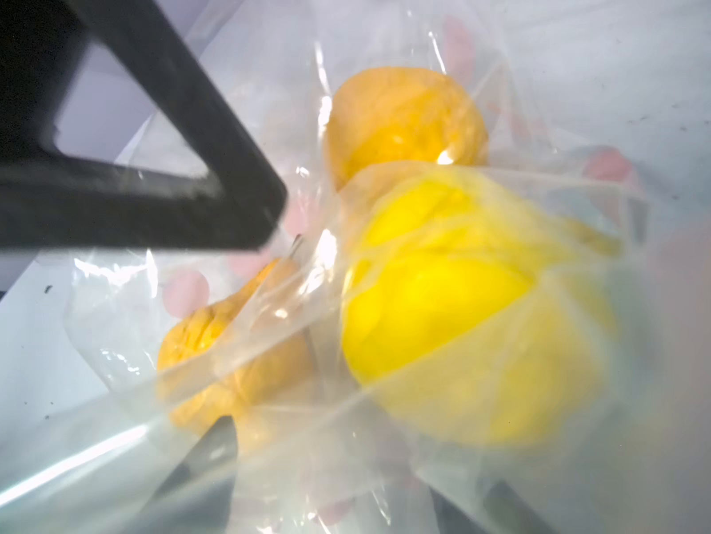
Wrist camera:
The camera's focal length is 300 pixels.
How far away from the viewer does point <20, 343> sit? Looking through the camera, point <20, 343> is about 10.8 inches away.
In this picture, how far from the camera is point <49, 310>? Along the camera's viewing axis, point <49, 310> is 10.8 inches out.
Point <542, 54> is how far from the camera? Point <542, 54> has a depth from the camera of 7.0 inches.
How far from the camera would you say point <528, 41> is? Point <528, 41> lies at roughly 7.2 inches from the camera.
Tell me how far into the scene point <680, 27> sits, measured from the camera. The range from the camera to point <680, 27> is 6.1 inches.
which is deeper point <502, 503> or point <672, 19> Of the pair point <502, 503> and point <672, 19>, the one farther out is point <672, 19>.
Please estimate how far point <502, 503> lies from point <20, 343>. Measured in 3D, the distance from point <502, 503> to point <20, 343> is 16.7 inches.
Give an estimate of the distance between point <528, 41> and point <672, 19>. A string stretched from point <528, 41> to point <672, 19> would measure 2.3 inches.
